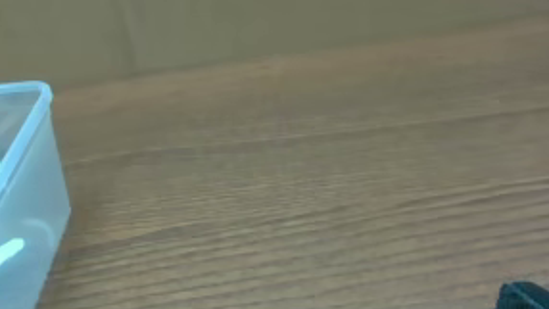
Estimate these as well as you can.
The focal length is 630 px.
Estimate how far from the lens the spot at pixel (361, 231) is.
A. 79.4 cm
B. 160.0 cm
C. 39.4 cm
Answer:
C.
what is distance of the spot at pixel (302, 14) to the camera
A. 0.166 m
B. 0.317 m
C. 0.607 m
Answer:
C.
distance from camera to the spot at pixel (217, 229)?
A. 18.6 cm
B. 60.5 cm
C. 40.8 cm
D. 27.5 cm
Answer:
C.
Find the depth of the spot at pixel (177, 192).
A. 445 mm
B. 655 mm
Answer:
A.
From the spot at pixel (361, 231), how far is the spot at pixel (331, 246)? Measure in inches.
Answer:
0.9 in
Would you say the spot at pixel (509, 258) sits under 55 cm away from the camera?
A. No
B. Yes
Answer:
B.
